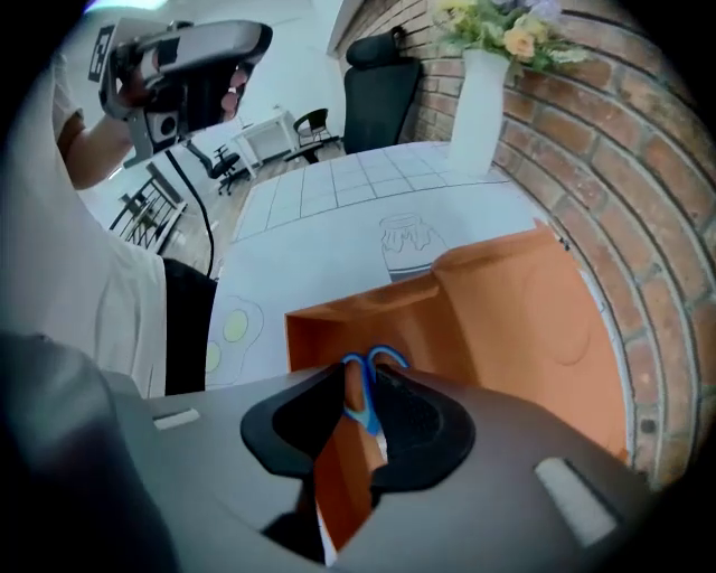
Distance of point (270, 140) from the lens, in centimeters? 203.8 centimeters.
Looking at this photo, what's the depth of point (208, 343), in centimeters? 17.4 centimeters.
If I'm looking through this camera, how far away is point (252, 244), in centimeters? 24.7 centimeters.
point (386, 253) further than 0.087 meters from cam Yes.
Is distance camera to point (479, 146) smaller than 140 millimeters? No.
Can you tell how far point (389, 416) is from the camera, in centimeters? 9.1 centimeters.
